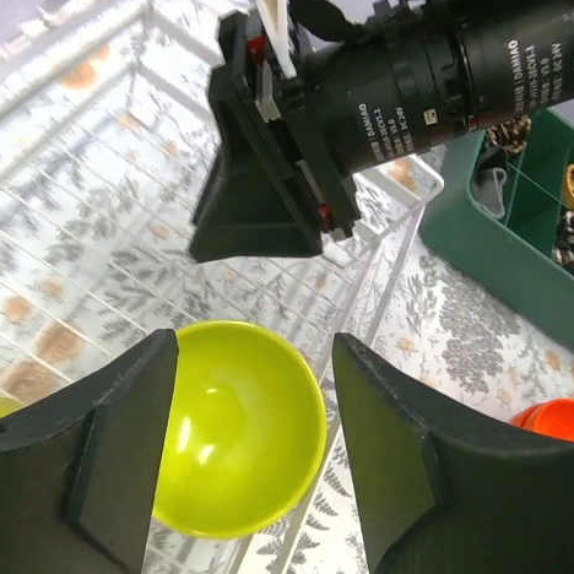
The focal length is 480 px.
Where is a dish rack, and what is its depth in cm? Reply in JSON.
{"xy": [34, 202], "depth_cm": 37.4}
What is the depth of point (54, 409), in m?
0.085
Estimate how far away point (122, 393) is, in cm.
9.4
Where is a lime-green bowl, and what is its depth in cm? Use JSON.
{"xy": [247, 432], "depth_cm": 28.3}
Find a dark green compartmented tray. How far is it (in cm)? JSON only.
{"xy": [503, 254], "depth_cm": 46.3}
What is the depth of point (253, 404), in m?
0.284
